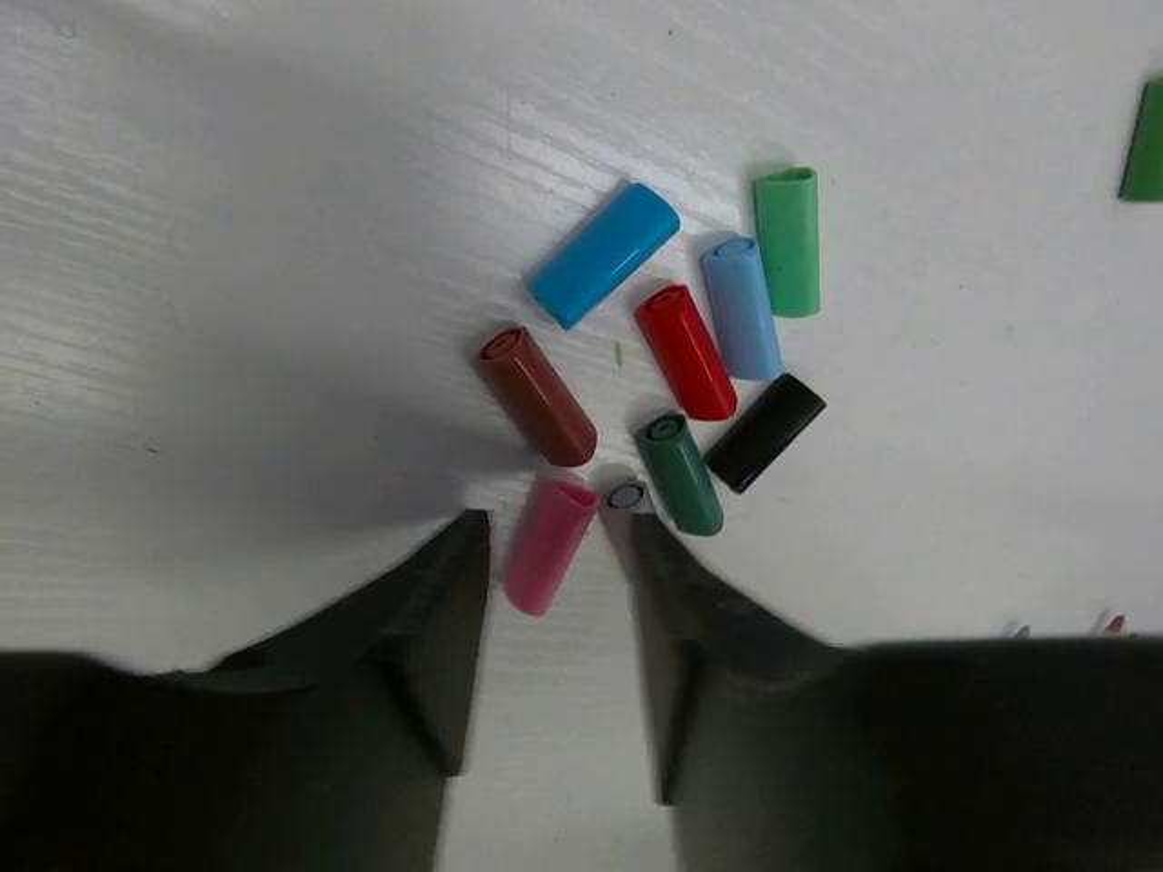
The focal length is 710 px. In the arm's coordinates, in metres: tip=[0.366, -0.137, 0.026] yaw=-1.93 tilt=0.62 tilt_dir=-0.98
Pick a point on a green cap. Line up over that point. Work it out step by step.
Green cap: at (785, 195)
Going straight down, the gripper lands at: (547, 508)
Offset right in the picture ≈ 0.051 m
Offset up in the picture ≈ 0.064 m
Picture right, in the arm's axes = (cos(yaw), sin(yaw)) = (cos(-1.93), sin(-1.93)) = (-0.352, -0.936)
Picture up, in the arm's axes = (-sin(yaw), cos(yaw)) = (0.936, -0.352)
Move = offset right * picture right + offset up * picture up = 0.051 * (-0.352, -0.936) + 0.064 * (0.936, -0.352) = (0.042, -0.070) m
New position = tip + move = (0.366, -0.137) + (0.042, -0.070) = (0.408, -0.207) m
Distance to move = sqrt(0.042^2 + (-0.070)^2) = 0.082 m
Already lined up (within 0.02 m)? 0.082 >= 0.02, so no
